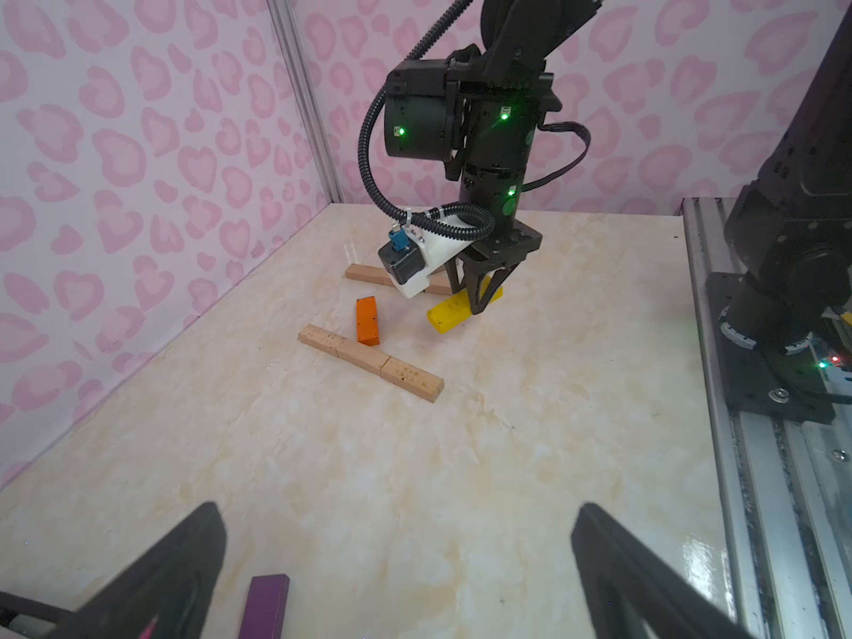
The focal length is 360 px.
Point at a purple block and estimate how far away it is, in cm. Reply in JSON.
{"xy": [268, 589], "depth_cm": 29.0}
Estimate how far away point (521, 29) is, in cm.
23.9
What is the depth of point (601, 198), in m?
0.668
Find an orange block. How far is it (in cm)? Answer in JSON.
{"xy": [368, 336], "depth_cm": 48.7}
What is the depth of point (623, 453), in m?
0.328
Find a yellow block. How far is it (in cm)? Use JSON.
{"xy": [449, 313], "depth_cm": 41.9}
